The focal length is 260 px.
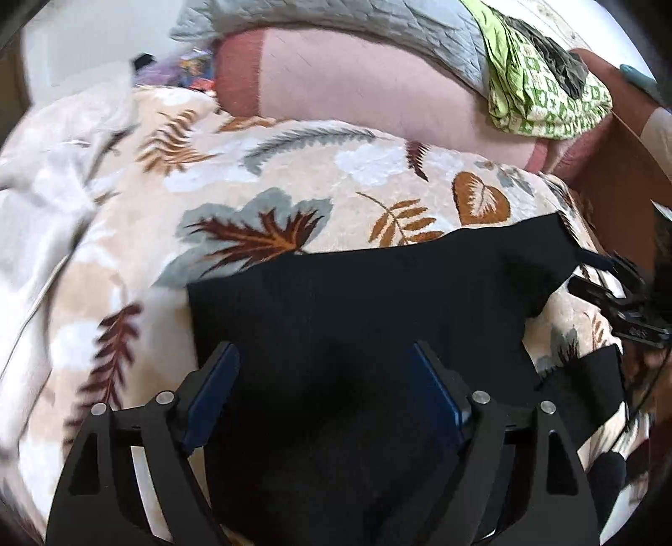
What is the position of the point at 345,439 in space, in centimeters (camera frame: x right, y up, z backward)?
(1.4, -10.1, -13.5)

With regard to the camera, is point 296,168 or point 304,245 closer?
point 304,245

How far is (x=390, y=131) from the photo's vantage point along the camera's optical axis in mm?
419

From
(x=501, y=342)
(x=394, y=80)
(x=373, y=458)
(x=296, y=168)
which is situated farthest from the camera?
(x=394, y=80)

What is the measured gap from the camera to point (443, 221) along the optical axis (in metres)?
0.278

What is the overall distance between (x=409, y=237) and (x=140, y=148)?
352 millimetres

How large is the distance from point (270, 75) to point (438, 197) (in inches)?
13.42

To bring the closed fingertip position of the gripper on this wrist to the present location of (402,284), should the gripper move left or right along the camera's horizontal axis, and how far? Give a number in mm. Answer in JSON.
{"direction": "right", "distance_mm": 62}

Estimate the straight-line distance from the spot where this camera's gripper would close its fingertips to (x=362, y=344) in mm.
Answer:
48

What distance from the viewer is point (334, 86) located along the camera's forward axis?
359mm

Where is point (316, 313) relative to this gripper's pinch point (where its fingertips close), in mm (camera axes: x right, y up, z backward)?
(-4, 9, -43)

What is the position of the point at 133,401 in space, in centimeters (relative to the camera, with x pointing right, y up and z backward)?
(-12.3, -8.2, -11.9)

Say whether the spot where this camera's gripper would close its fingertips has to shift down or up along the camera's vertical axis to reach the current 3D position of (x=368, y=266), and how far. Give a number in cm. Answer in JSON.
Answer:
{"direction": "up", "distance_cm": 4.1}

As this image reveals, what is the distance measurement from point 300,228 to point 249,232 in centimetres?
4.7

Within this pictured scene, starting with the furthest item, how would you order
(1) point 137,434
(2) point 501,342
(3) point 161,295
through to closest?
1. (2) point 501,342
2. (3) point 161,295
3. (1) point 137,434

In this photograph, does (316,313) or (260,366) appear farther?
(316,313)

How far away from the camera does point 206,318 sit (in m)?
0.160

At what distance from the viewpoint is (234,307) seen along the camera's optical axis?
0.167 metres

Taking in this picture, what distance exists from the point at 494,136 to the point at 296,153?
17.16 inches

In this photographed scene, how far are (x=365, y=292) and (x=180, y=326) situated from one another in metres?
0.133

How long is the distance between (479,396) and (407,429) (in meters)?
0.094

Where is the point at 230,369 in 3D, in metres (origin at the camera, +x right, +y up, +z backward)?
(-0.040, -0.041, -0.102)

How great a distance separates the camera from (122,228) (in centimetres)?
19.3

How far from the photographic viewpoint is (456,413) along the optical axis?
0.210ft

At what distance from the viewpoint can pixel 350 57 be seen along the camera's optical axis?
1.065ft

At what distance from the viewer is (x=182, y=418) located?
6.2 centimetres
